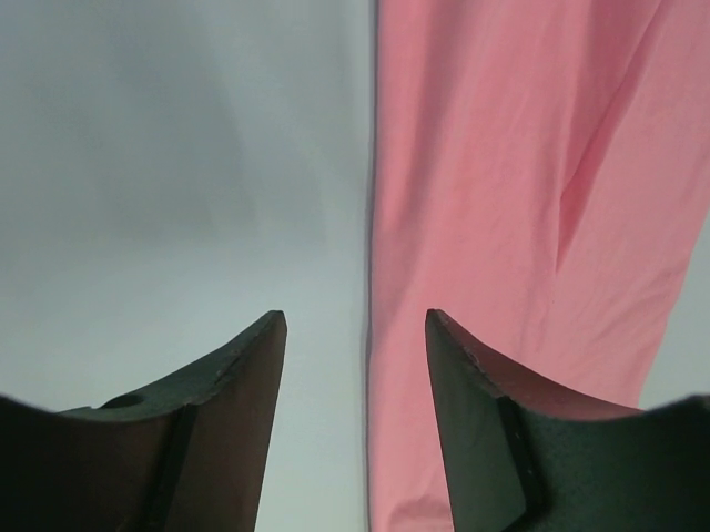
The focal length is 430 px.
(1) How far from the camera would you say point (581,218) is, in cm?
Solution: roughly 21.9 centimeters
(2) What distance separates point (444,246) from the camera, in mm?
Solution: roughly 205 millimeters
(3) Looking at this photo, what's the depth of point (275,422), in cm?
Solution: roughly 23.1 centimeters
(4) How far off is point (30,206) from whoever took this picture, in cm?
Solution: roughly 15.3 centimeters
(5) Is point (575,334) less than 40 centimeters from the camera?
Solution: yes
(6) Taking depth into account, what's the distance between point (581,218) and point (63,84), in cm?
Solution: roughly 22.7 centimeters
